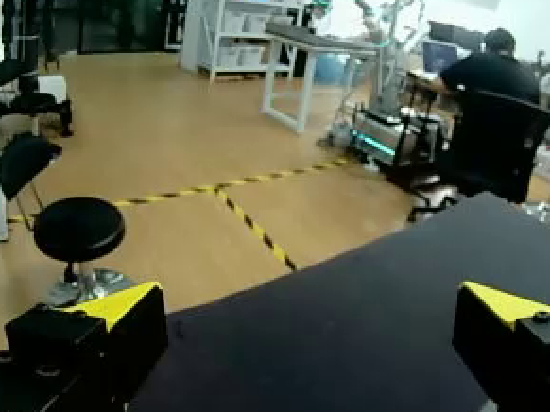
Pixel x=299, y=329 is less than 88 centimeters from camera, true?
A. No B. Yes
B
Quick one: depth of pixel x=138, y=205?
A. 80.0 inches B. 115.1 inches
A
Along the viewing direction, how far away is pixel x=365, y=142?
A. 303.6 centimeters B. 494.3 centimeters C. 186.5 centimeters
A
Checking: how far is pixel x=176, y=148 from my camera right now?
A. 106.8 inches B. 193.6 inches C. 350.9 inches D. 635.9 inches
A
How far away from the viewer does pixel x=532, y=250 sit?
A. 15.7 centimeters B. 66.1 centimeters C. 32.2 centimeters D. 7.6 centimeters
B
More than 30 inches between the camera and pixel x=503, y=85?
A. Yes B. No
A
